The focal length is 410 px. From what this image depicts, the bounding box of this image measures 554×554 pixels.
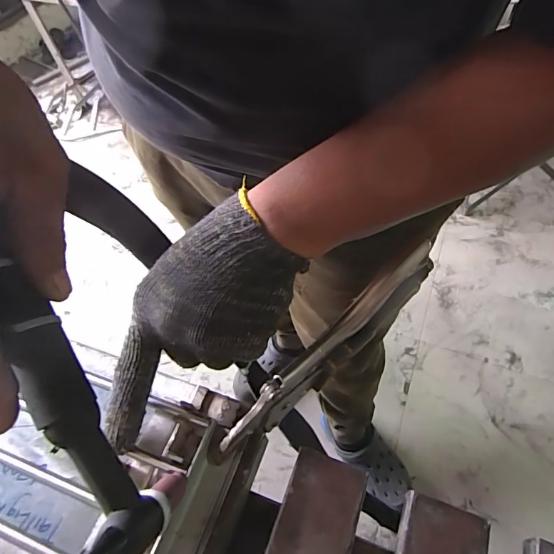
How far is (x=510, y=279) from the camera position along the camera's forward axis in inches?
52.00

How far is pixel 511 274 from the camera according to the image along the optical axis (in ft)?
4.365

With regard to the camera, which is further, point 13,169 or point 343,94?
point 343,94

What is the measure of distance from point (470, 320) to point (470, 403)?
250 mm

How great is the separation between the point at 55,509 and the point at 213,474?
105mm

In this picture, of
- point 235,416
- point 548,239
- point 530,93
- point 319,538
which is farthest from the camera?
point 548,239

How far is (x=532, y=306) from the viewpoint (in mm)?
1260

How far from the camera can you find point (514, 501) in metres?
0.960

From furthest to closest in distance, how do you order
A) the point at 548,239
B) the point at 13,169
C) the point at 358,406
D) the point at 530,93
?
1. the point at 548,239
2. the point at 358,406
3. the point at 530,93
4. the point at 13,169

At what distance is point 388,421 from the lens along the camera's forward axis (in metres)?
1.101

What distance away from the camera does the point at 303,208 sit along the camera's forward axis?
10.78 inches

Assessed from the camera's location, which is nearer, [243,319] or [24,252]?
[24,252]

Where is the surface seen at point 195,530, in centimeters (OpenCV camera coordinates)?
(-5.0, 15.7, 26.7)

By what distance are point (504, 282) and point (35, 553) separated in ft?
4.559

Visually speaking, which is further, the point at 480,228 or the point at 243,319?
the point at 480,228

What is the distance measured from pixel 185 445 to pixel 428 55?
0.303 meters

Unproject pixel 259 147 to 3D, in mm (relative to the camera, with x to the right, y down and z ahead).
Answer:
(-13, -99, 309)

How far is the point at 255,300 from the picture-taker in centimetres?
27.6

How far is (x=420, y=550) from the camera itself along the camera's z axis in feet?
0.835

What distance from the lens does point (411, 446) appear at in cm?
106.2

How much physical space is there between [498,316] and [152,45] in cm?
128.8

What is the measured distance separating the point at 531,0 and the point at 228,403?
0.317m

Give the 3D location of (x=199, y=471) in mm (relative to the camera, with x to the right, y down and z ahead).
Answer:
(-50, 129, 285)
